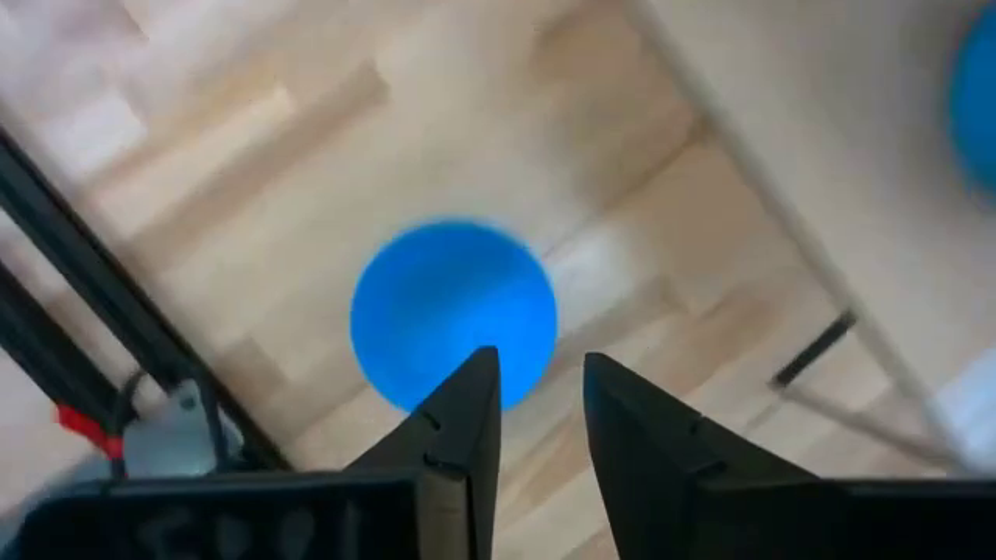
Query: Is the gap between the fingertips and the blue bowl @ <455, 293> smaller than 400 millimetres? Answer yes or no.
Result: yes
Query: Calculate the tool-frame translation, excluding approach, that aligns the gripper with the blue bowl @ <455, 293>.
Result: left by 42 millimetres, down by 62 millimetres
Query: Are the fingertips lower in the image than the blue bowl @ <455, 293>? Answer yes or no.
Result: yes
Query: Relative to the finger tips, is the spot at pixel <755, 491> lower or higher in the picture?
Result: lower
